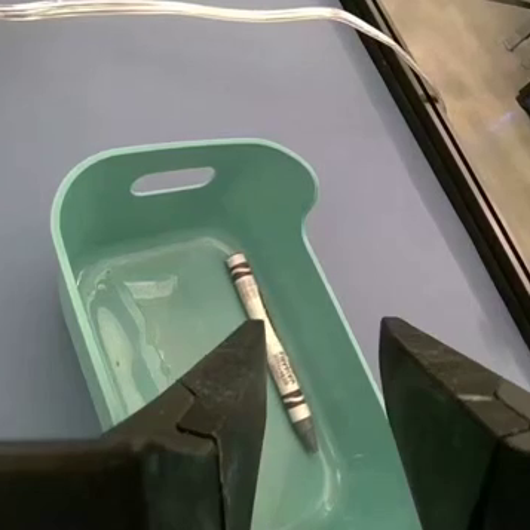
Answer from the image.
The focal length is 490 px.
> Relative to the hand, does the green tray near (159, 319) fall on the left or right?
left
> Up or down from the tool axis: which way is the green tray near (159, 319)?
down
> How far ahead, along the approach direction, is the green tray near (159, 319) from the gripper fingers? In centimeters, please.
8.4 centimeters
